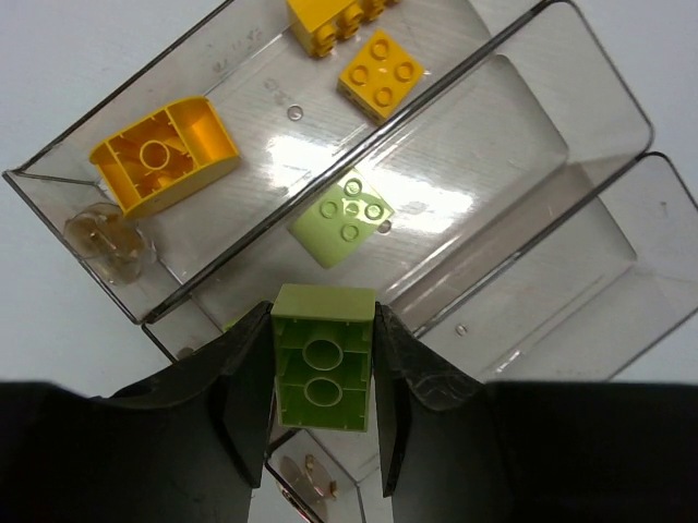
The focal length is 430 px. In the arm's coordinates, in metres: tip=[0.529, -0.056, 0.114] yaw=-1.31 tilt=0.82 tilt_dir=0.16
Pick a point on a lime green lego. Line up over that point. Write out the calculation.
Lime green lego: at (323, 324)
Spot straight below the gripper: (325, 313)
Offset right in the image ≈ -0.001 m
Offset up in the image ≈ -0.002 m
Image right, in the arm's axes = (cos(yaw), sin(yaw)) = (cos(-1.31), sin(-1.31)) = (0.258, -0.966)
Image up, in the arm's axes = (-sin(yaw), cos(yaw)) = (0.966, 0.258)
Move = offset right * image right + offset up * image up = -0.001 * (0.258, -0.966) + (-0.002) * (0.966, 0.258) = (-0.002, 0.000) m
Goal = tip + move = (0.529, -0.056) + (-0.002, 0.000) = (0.527, -0.056) m
Distance to move = sqrt((-0.002)^2 + 0.000^2) = 0.002 m
Lined up before moving (within 0.02 m)? 0.002 < 0.02, so yes
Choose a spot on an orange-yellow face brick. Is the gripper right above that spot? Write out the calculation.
Orange-yellow face brick: at (384, 73)
Spot straight below the gripper: (325, 313)
Offset right in the image ≈ 0.034 m
Offset up in the image ≈ 0.108 m
Image right, in the arm's axes = (cos(yaw), sin(yaw)) = (cos(-1.31), sin(-1.31)) = (0.258, -0.966)
Image up, in the arm's axes = (-sin(yaw), cos(yaw)) = (0.966, 0.258)
Move = offset right * image right + offset up * image up = 0.034 * (0.258, -0.966) + 0.108 * (0.966, 0.258) = (0.113, -0.005) m
Goal = tip + move = (0.529, -0.056) + (0.113, -0.005) = (0.642, -0.061) m
Distance to move = sqrt(0.113^2 + (-0.005)^2) = 0.113 m
Lined up (within 0.02 m)? 0.113 >= 0.02, so no
